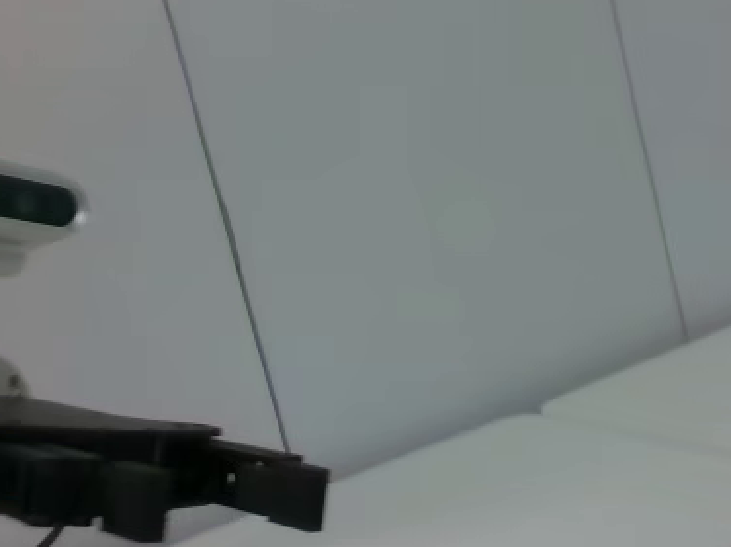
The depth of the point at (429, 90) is 966 millimeters.
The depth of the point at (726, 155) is 1085 millimeters.
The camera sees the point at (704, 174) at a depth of 1076 millimeters.
